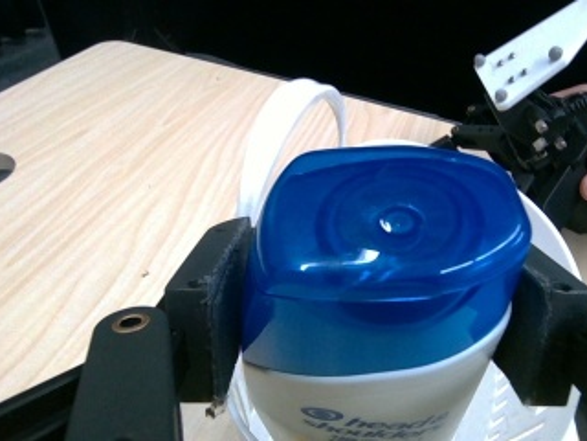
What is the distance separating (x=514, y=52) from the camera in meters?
0.224

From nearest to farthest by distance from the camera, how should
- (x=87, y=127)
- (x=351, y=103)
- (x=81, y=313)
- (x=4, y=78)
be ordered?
(x=81, y=313)
(x=87, y=127)
(x=351, y=103)
(x=4, y=78)

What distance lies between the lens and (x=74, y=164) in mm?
337

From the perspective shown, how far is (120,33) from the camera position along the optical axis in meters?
1.340

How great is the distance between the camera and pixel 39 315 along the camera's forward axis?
0.243 metres

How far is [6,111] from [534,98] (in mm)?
437

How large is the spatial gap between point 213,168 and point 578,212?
0.946ft

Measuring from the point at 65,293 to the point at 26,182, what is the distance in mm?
118

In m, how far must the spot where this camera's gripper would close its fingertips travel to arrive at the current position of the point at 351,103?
0.338

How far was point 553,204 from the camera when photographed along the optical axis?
0.223m

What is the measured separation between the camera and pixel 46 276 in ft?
0.860

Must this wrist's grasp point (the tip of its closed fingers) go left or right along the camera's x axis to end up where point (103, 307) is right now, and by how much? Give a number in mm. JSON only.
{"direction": "left", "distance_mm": 132}

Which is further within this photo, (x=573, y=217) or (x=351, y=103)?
(x=351, y=103)

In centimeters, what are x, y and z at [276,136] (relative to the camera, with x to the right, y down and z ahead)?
(-0.4, -2.2, 10.5)

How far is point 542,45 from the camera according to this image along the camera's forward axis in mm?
212

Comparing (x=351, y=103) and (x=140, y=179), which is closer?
(x=140, y=179)

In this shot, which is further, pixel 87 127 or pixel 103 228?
pixel 87 127

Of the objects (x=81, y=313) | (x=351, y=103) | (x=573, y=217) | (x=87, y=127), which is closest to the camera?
(x=81, y=313)

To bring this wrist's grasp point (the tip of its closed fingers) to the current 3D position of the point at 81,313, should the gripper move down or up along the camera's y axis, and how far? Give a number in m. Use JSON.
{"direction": "down", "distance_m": 0.048}

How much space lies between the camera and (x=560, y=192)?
0.731 feet

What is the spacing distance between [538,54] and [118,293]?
0.285m

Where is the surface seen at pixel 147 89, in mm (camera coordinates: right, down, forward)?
(-149, -135, 422)

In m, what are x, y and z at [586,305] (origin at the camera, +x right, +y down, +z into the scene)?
(0.053, 0.015, 0.067)

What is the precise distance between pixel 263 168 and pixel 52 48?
2.188m

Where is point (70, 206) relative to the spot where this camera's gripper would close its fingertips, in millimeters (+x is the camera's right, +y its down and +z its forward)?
(-181, -18, 192)

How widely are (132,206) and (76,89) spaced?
7.50 inches

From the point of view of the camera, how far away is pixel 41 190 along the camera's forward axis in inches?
12.43
